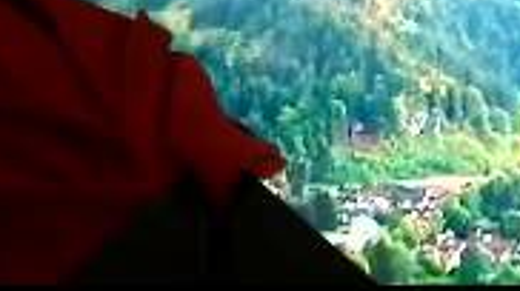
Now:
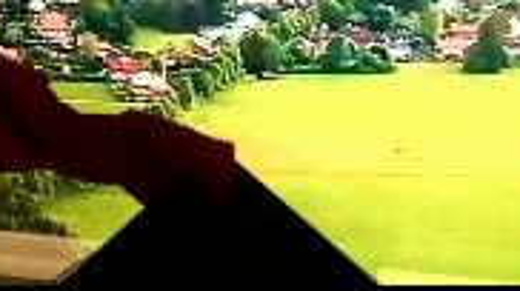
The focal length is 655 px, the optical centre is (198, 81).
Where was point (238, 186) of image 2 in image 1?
on the gripper
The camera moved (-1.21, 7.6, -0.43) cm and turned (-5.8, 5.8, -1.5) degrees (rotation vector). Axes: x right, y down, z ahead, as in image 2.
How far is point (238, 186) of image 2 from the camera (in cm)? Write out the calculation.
In image 1: it moves with the camera, so can't triangulate
Depth by eye ~ 14.2 cm
